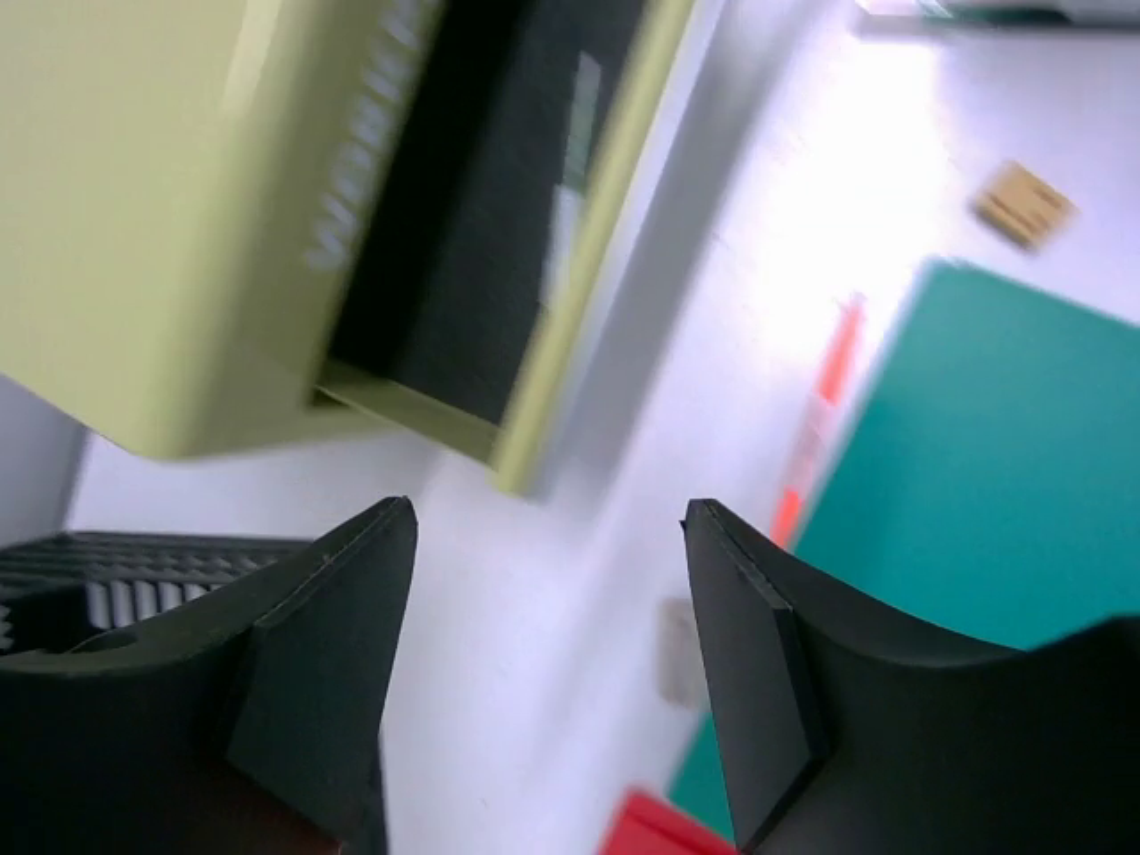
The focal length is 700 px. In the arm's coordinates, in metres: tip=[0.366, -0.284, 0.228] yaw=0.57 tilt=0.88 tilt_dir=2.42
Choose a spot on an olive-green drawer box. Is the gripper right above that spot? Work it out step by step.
Olive-green drawer box: at (161, 214)
Going straight down, the gripper lands at: (705, 445)
Offset right in the picture ≈ -0.131 m
Offset up in the picture ≈ 0.081 m
Picture right, in the arm's axes = (cos(yaw), sin(yaw)) = (cos(0.57), sin(0.57)) = (0.842, 0.540)
Picture up, in the arm's axes = (-sin(yaw), cos(yaw)) = (-0.540, 0.842)
Move = offset right × picture right + offset up × picture up = -0.131 × (0.842, 0.540) + 0.081 × (-0.540, 0.842) = (-0.154, -0.003) m
New position = tip + move = (0.366, -0.284) + (-0.154, -0.003) = (0.212, -0.287) m
Length of the move = √((-0.154)² + (-0.003)²) = 0.154 m
Lined up (within 0.02 m)? 0.154 ≥ 0.02, so no
